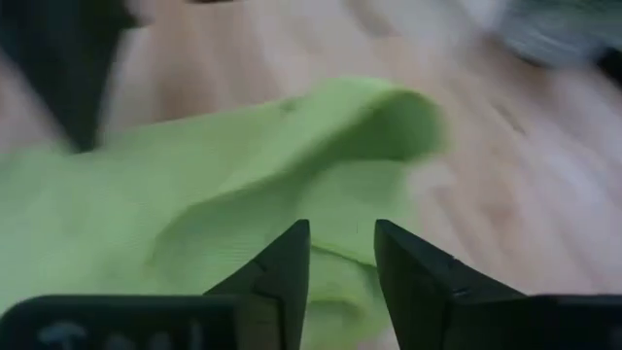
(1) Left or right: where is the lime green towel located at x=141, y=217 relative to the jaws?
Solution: left
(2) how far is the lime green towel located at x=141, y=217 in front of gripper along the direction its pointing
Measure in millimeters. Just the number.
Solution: 54
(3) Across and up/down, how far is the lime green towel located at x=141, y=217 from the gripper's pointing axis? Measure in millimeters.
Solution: 102 to the left and 24 down
